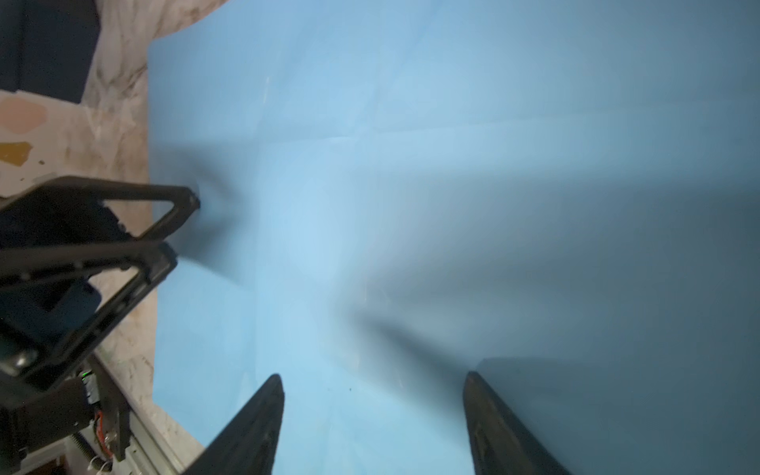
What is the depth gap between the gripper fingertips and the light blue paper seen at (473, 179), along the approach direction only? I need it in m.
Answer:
0.026
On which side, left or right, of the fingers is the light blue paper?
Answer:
right
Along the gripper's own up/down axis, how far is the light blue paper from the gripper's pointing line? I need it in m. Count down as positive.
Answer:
-0.063
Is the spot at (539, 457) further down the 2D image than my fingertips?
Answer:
yes
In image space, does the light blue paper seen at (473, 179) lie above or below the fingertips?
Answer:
above
